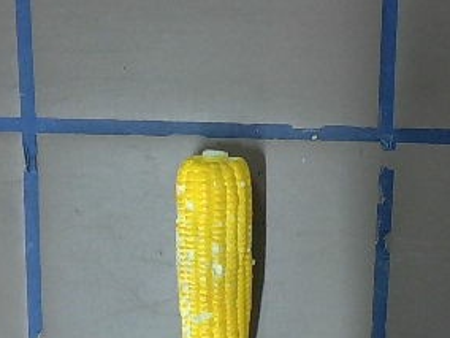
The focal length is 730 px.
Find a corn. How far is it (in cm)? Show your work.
Pixel: (213, 180)
Opposite edges: (179, 289), (250, 287)
Apparent size = √((250 − 179)² + (289 − 287)²) = 71 px
Actual size ≈ 4.5 cm
Distance from the camera = focal length × actual size ÷ apparent size = 730 × 4.5 ÷ 71 = 46.3 cm
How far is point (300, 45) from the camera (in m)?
0.47
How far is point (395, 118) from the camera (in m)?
0.48
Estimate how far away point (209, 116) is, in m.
0.48
